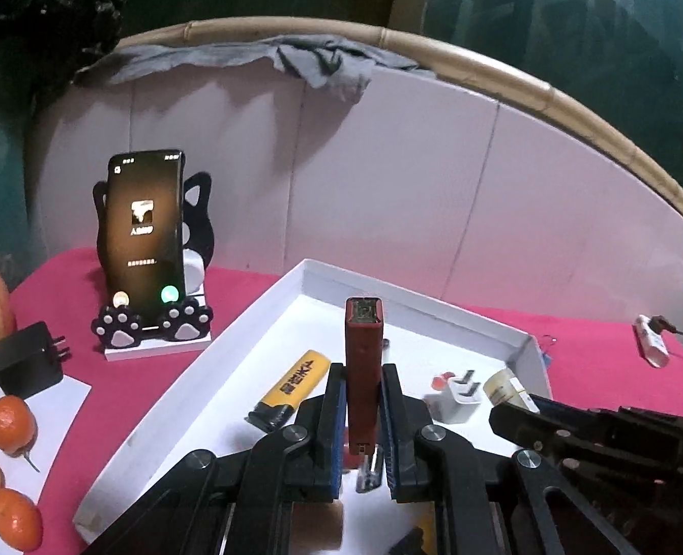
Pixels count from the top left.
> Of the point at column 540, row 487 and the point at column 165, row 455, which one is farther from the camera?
The point at column 165, row 455
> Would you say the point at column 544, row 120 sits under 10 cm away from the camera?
No
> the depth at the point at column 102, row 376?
18.8 cm
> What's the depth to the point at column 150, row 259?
22.5 cm
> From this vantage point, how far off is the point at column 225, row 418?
18.9 cm
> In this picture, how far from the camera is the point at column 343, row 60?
23.3 cm
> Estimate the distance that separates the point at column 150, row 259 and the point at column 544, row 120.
45.7 cm
